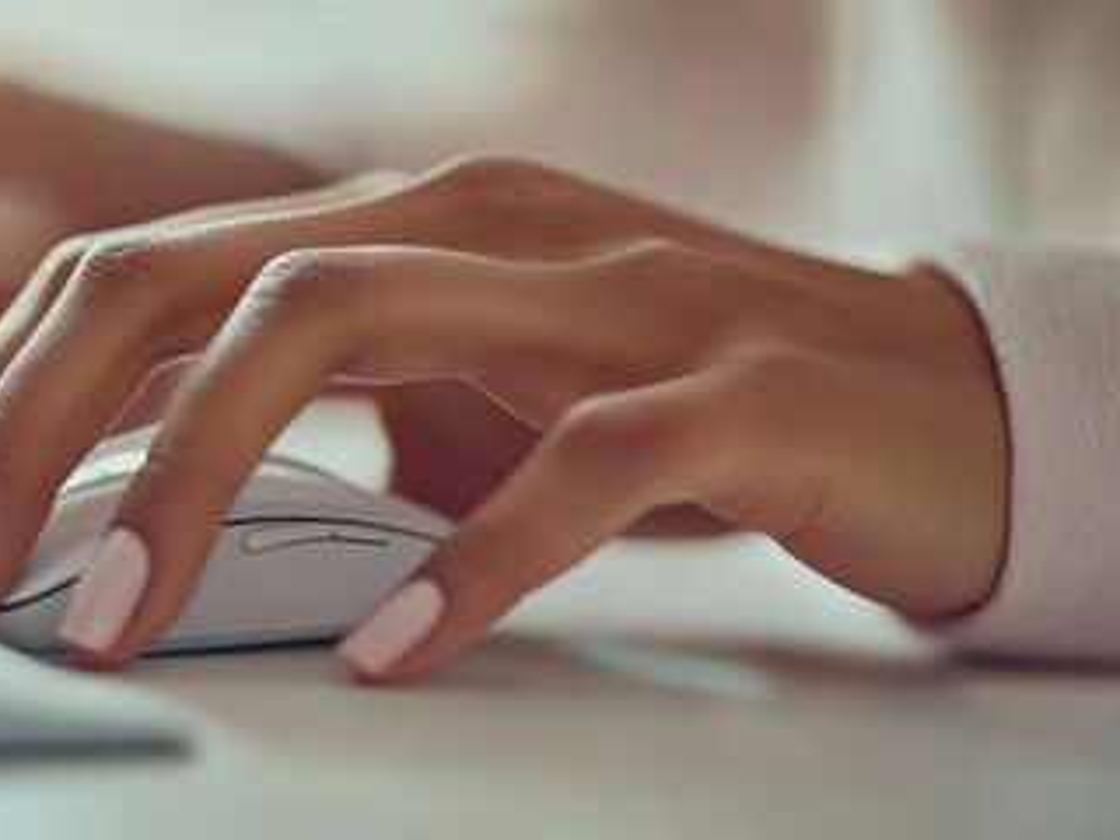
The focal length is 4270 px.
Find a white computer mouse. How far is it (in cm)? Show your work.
Pixel: (250, 568)
Endpoints: (26, 568), (446, 530)
Size in the image = sqrt((446 - 26)^2 + (568 - 530)^2) = 422 px
Real size ≈ 7.0 cm
Distance = focal length * real size / size in the image = 4270 * 7.0 / 422 = 70.8 cm
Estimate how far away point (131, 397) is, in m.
0.721
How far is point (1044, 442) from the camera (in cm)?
71.1
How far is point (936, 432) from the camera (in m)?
0.709
